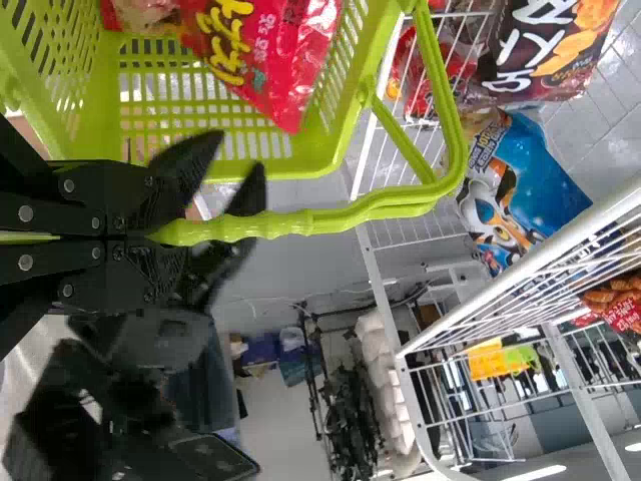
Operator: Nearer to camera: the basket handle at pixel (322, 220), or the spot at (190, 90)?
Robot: The basket handle at pixel (322, 220).
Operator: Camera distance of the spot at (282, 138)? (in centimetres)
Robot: 40.7 centimetres.
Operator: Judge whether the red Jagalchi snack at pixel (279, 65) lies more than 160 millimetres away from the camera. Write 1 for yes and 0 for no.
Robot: 1
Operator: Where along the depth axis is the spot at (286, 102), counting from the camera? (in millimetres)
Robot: 343 millimetres.
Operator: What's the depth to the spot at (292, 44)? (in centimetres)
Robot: 29.1 centimetres.
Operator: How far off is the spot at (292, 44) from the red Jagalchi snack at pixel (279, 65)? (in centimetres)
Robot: 2.2 centimetres.
